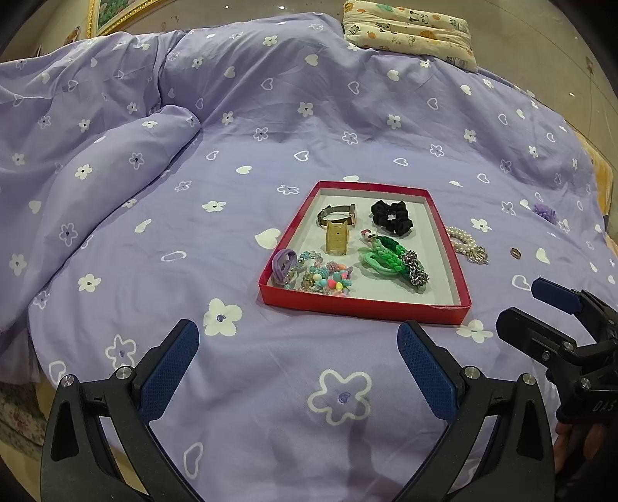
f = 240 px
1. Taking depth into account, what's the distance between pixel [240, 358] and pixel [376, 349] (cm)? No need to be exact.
11 cm.
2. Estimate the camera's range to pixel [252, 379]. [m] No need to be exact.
0.16 m.
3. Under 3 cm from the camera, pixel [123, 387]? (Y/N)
N.
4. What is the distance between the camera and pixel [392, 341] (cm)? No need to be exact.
17 cm.
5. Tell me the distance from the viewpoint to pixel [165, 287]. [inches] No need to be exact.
10 in.
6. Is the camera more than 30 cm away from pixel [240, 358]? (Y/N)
N.
